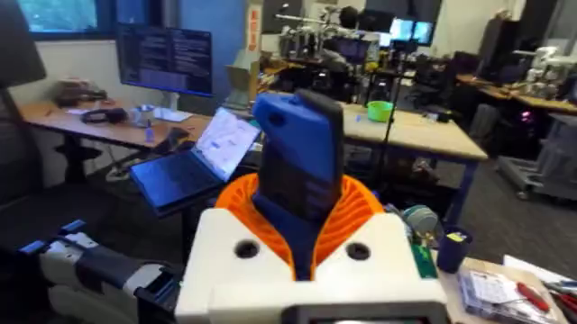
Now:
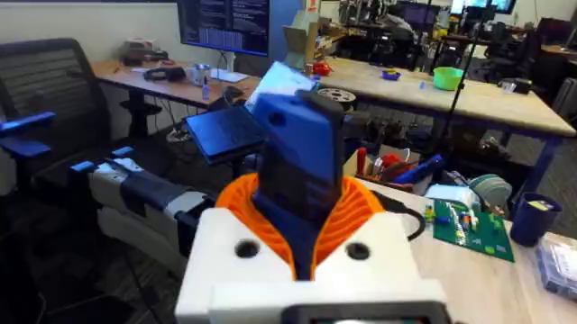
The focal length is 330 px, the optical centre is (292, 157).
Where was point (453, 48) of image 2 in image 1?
[382, 83]
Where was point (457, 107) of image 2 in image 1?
[390, 138]
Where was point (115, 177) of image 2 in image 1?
[69, 256]
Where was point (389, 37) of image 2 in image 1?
[327, 73]
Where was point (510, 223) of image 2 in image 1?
[436, 253]
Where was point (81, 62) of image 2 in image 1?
[9, 105]
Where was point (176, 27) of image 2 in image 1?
[115, 66]
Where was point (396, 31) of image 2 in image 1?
[332, 65]
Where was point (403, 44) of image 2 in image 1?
[340, 77]
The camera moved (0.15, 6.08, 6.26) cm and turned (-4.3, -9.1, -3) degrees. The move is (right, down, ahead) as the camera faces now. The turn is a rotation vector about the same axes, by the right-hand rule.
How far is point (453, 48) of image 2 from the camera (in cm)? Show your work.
Match in image 1: (382, 83)
Lens distortion: small
With the camera's turn undone = (382, 83) rotated by (4.3, 9.1, 3) degrees = (449, 58)
Disparity in y = 58 - 48 = 10 px
Pixels from centre = 58 - 157 = -99 px
Depth = (focal length * move down - pixels from centre * move ahead) / disparity = (330 * 6.08 - (-99) * 6.26) / 10 = (2006.4 - (-619.74)) / 10 = 2626.14 / 10 = 262.6 cm
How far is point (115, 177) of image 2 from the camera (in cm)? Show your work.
Match in image 1: (69, 256)
Lens distortion: small
With the camera's turn undone = (69, 256) rotated by (4.3, 9.1, 3) degrees = (138, 213)
Disparity in y = 213 - 177 = 36 px
Pixels from centre = 213 - 157 = 56 px
Depth = (focal length * move down - pixels from centre * move ahead) / disparity = (330 * 6.08 - 56 * 6.26) / 36 = (2006.4 - 350.56) / 36 = 1655.84 / 36 = 46.0 cm
